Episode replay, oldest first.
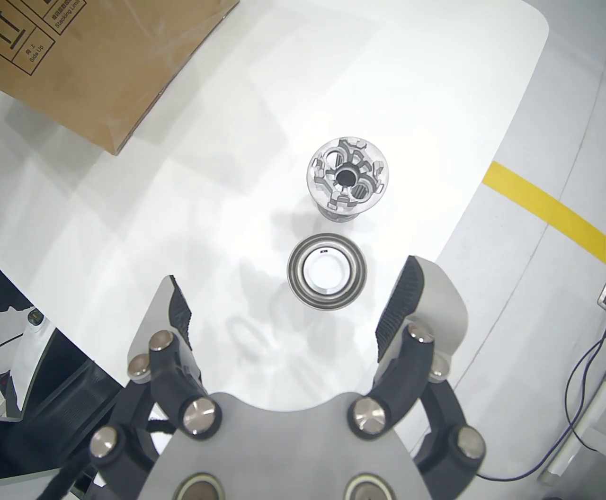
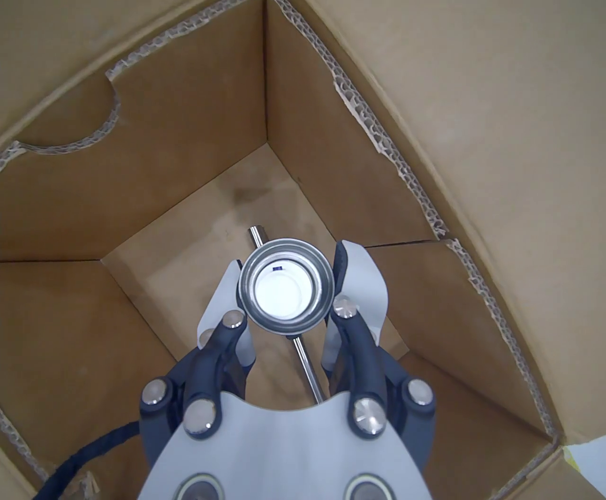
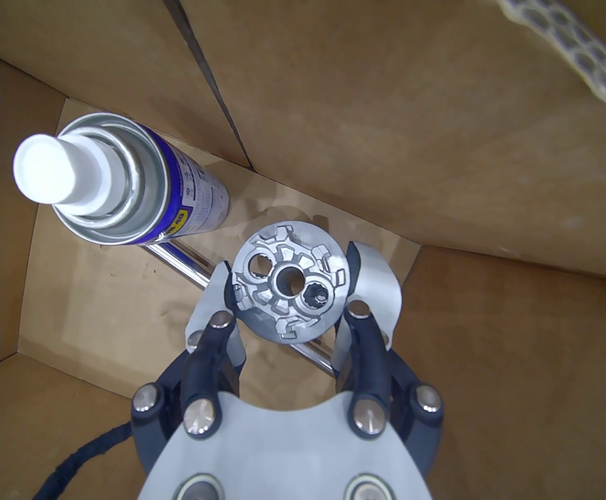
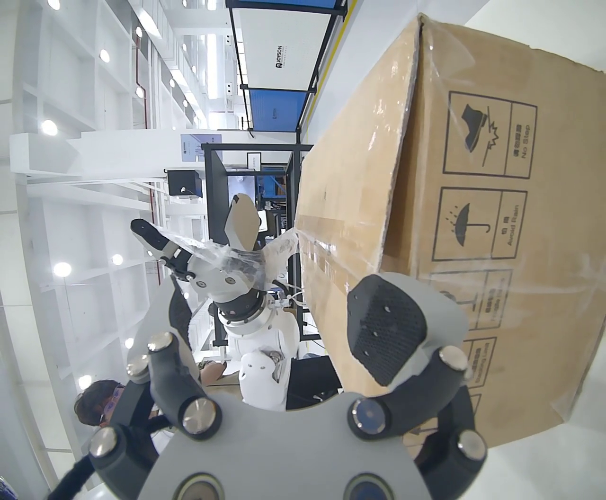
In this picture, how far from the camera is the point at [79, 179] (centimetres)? 302.4 centimeters
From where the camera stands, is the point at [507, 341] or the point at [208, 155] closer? the point at [507, 341]
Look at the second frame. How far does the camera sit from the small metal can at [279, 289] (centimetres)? 9.6 centimeters
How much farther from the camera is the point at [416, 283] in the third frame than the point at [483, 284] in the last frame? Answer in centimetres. 6.2 centimeters
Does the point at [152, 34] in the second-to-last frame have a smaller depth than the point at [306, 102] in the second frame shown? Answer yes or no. yes
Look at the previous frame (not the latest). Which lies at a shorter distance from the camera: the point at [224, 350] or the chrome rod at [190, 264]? the point at [224, 350]
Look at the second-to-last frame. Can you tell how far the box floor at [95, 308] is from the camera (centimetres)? 17.7 centimeters
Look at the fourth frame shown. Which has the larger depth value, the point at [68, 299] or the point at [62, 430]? the point at [68, 299]
